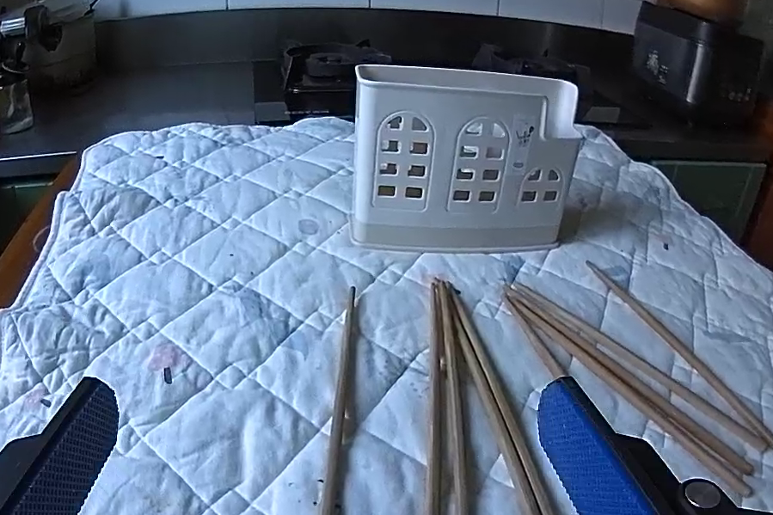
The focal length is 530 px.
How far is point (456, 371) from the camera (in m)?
0.313
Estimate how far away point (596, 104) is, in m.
0.960
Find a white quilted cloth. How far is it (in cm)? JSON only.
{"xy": [196, 269], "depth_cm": 41.6}
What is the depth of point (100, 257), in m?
0.423
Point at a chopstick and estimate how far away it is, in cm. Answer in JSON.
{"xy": [345, 358], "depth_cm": 32.4}
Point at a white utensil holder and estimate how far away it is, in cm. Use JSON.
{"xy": [463, 160], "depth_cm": 40.3}
